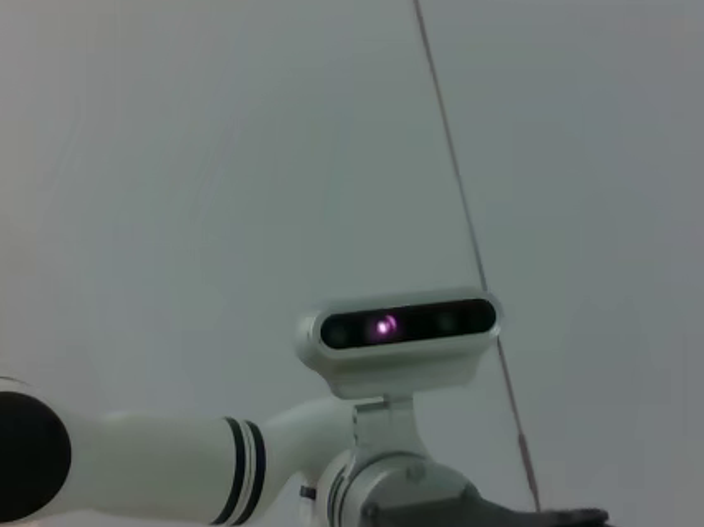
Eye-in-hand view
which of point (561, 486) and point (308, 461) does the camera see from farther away point (561, 486)
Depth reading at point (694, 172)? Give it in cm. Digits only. 77.5
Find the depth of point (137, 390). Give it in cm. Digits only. 75.9
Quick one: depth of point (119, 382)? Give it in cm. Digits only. 76.0
